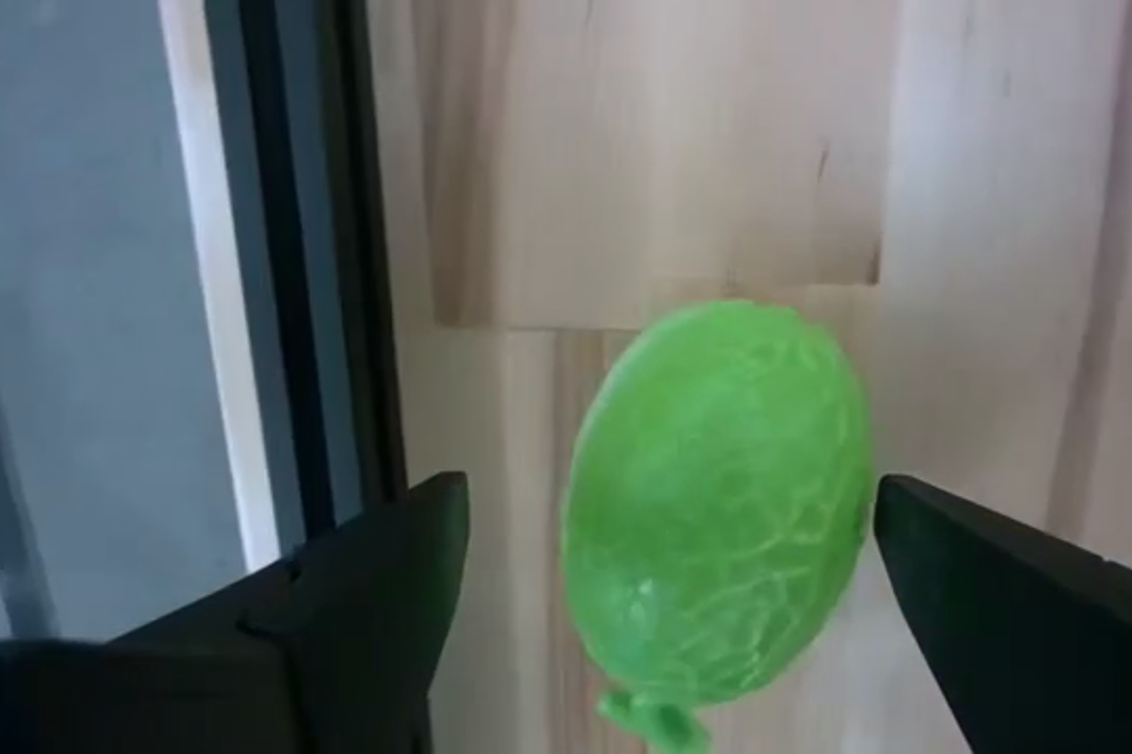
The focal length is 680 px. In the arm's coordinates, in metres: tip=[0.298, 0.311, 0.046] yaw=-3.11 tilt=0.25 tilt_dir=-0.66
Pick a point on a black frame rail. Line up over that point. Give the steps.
Black frame rail: at (311, 275)
Where the gripper would land: (676, 500)
Gap right in the picture ~ -0.067 m
Gap up in the picture ~ 0.035 m
Picture right, in the arm's axes = (cos(yaw), sin(yaw)) = (cos(-3.11), sin(-3.11)) = (-1.000, -0.032)
Picture up, in the arm's axes = (-sin(yaw), cos(yaw)) = (0.032, -1.000)
Move = gap right * picture right + gap up * picture up = -0.067 * (-1.000, -0.032) + 0.035 * (0.032, -1.000) = (0.068, -0.033) m
New position = tip + move = (0.298, 0.311) + (0.068, -0.033) = (0.366, 0.278) m
Distance to move = sqrt(0.068**2 + (-0.033)**2) = 0.076 m
Lined up before the move (within 0.02 m)? 0.076 >= 0.02, so no
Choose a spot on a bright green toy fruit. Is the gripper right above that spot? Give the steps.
Bright green toy fruit: at (717, 503)
Where the gripper would land: (676, 500)
Gap right in the picture ~ 0.007 m
Gap up in the picture ~ 0.003 m
Picture right, in the arm's axes = (cos(yaw), sin(yaw)) = (cos(-3.11), sin(-3.11)) = (-1.000, -0.032)
Picture up, in the arm's axes = (-sin(yaw), cos(yaw)) = (0.032, -1.000)
Move = gap right * picture right + gap up * picture up = 0.007 * (-1.000, -0.032) + 0.003 * (0.032, -1.000) = (-0.007, -0.003) m
New position = tip + move = (0.298, 0.311) + (-0.007, -0.003) = (0.291, 0.308) m
Distance to move = sqrt((-0.007)**2 + (-0.003)**2) = 0.008 m
Lined up (within 0.02 m)? 0.008 < 0.02, so yes
